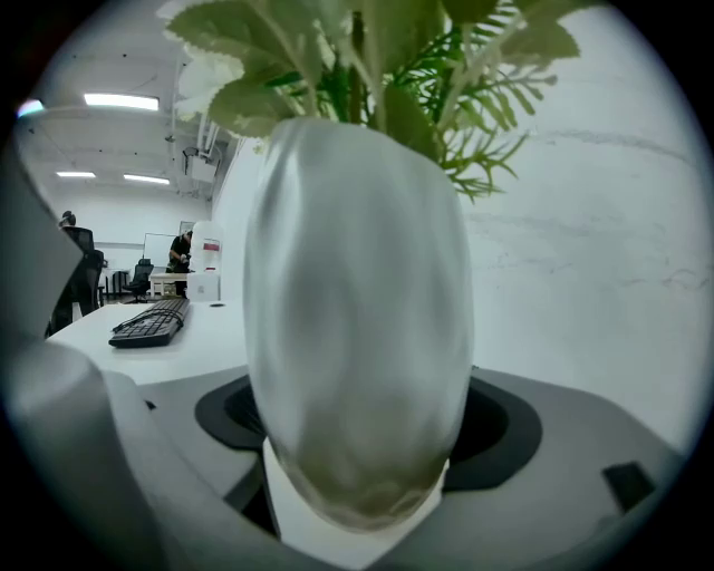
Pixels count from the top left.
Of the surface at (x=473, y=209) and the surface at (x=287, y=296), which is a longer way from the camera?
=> The surface at (x=473, y=209).
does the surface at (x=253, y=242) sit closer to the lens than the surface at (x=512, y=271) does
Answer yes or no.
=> Yes.
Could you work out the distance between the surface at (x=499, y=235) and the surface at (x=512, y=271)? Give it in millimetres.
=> 36mm.
